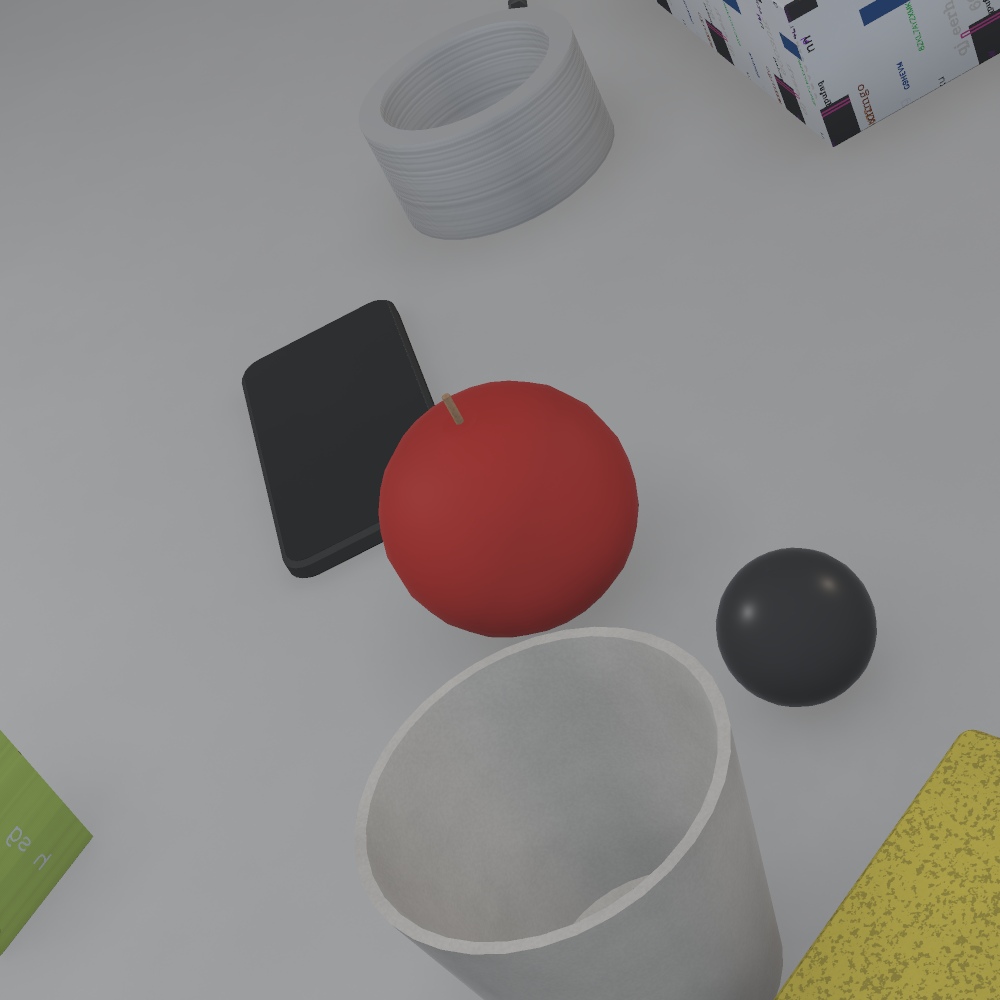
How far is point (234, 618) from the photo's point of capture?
0.649m

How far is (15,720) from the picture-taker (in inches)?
25.91

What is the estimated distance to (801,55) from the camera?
0.686 meters

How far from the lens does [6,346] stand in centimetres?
87.3

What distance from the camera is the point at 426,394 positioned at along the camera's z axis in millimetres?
688

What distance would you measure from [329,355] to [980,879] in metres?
0.385

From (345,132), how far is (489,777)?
495 mm

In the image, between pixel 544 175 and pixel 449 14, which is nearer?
pixel 544 175

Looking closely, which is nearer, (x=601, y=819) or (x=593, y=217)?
(x=601, y=819)

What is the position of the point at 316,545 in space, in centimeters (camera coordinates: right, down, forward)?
(-6.3, 1.6, 64.6)

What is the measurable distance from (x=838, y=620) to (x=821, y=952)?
0.097m

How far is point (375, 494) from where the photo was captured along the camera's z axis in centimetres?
65.4

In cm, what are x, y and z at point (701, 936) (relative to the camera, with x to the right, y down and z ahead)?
(4.4, 9.5, 40.8)

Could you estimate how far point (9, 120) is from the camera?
1.083 metres

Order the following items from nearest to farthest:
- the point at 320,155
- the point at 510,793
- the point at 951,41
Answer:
the point at 510,793, the point at 951,41, the point at 320,155

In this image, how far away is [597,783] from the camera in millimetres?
475

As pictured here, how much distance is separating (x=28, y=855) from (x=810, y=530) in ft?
0.845
